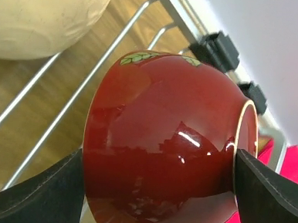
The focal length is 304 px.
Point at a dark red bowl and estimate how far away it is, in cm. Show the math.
Position in the image: (163, 146)
Edge pixels: (84, 140), (234, 159)
Span in the image = √((234 − 84)² + (159 − 140)²) = 151 px
Actual span ≈ 6.6 cm
Depth = focal length × actual span ÷ span in the image = 304 × 6.6 ÷ 151 = 13.3 cm
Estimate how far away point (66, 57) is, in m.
0.22
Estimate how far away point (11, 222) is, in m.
0.08
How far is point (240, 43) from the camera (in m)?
0.38
